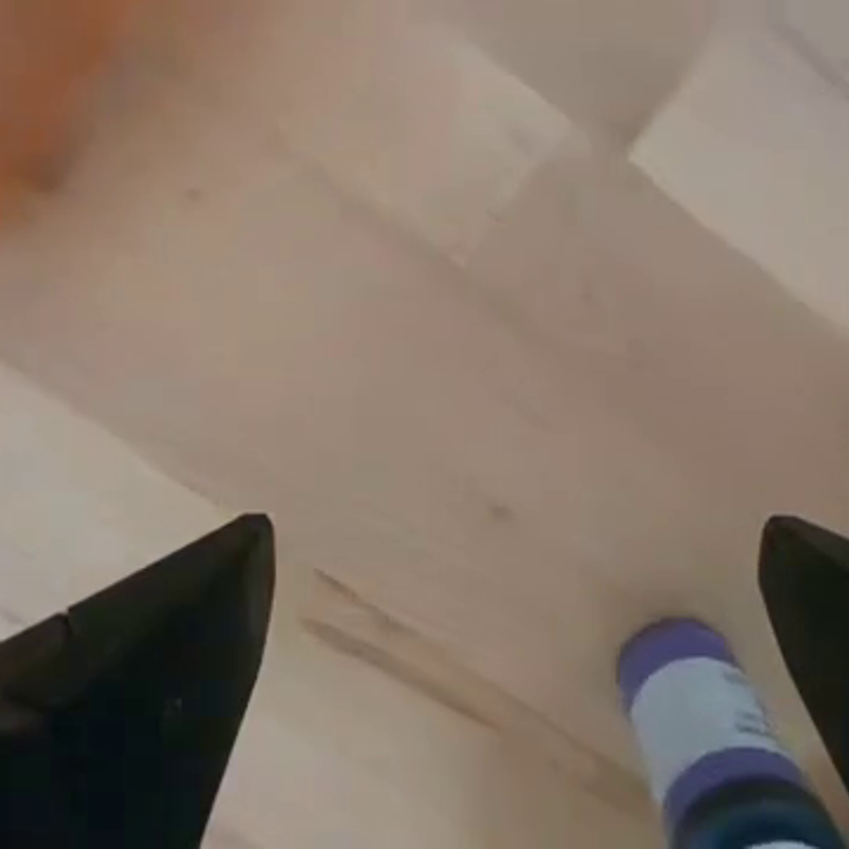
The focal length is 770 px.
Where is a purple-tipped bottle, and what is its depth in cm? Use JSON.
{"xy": [734, 798], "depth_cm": 15.9}
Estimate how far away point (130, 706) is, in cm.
6.6
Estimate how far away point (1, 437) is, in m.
0.215
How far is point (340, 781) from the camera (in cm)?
24.0
